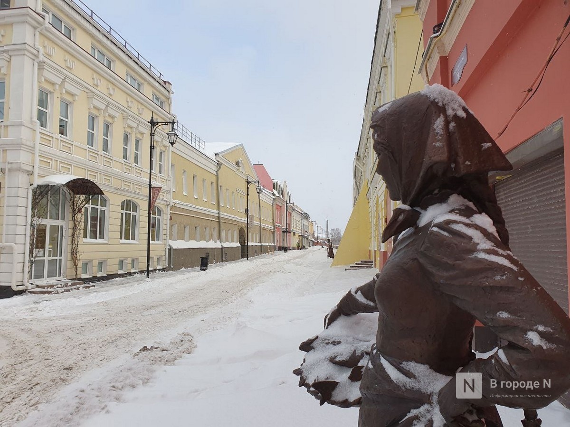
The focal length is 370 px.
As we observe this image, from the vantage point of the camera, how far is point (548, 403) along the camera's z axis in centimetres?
83

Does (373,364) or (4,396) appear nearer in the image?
(373,364)

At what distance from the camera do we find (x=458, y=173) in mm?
1079

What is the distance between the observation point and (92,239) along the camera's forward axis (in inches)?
609

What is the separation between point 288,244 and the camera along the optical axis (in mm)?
72688

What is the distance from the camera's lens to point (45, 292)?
11695 millimetres

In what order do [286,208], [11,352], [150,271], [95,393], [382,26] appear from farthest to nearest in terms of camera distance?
[286,208] → [150,271] → [382,26] → [11,352] → [95,393]

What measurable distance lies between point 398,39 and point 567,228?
10.8 metres

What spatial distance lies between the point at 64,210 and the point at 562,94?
15593 mm

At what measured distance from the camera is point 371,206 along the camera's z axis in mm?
22000

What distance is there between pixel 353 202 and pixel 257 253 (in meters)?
14.0

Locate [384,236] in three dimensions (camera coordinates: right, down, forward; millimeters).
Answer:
(324, 74, 1197)

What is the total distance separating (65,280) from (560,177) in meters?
14.8

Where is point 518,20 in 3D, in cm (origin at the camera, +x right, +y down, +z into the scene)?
(237, -195, 370)

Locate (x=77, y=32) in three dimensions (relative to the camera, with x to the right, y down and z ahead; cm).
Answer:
(-873, -765, 1540)

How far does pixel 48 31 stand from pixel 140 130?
677cm

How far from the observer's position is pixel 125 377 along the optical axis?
4.41 meters

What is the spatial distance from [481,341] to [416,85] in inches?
353

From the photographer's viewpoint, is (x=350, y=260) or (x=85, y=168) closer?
(x=85, y=168)

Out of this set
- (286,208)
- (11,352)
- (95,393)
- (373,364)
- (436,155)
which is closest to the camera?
(436,155)

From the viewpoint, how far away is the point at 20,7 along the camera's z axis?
1205 centimetres

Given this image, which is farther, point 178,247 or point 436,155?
point 178,247

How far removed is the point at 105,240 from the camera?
53.1ft
